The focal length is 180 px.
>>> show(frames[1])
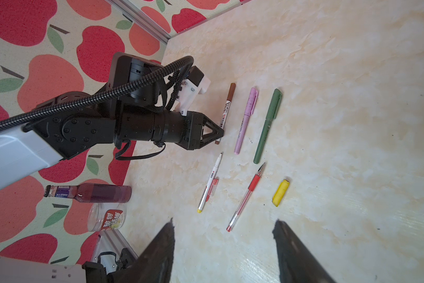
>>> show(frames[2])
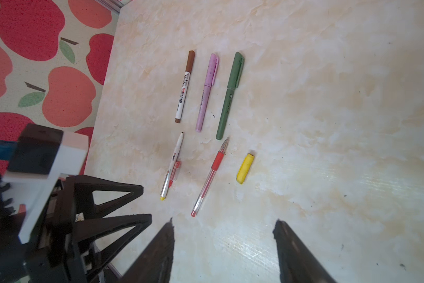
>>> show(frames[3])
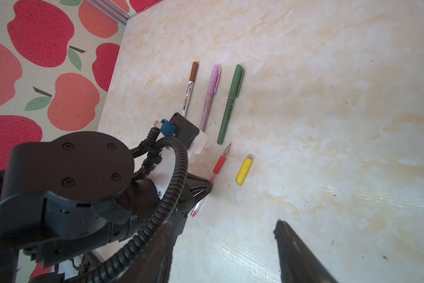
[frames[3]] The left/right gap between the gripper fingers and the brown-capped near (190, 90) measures 70 mm left.
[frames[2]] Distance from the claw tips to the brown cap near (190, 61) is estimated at 332 mm.
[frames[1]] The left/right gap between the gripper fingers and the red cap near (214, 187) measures 17 mm left.
